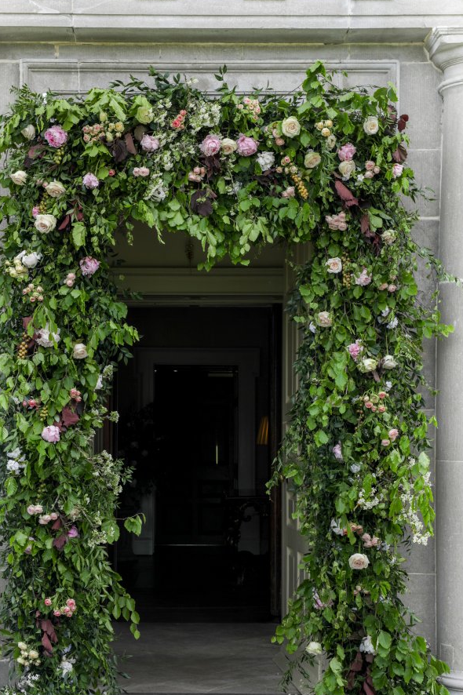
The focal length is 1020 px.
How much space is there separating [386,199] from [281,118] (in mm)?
706

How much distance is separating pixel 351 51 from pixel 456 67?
62 centimetres

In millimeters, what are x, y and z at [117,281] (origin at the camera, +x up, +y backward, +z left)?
(551, -8452, 949)

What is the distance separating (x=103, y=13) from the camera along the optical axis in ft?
19.3

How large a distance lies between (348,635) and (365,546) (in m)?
0.49

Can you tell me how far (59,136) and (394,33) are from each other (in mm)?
2101

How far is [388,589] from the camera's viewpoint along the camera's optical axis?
529 cm

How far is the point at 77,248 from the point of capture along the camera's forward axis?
17.5ft

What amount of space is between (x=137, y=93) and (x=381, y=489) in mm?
2540

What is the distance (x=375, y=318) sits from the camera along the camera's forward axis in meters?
5.51

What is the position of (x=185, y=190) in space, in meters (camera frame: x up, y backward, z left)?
(0.84, -5.47, 0.25)

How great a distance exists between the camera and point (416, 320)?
5.54 meters

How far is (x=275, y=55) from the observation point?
6.07 meters

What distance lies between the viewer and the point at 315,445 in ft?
17.8

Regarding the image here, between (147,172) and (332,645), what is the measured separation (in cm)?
269

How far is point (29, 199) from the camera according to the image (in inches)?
212

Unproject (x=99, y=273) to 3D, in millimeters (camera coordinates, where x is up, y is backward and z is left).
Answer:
(399, -5473, 712)

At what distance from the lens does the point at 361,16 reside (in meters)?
5.93
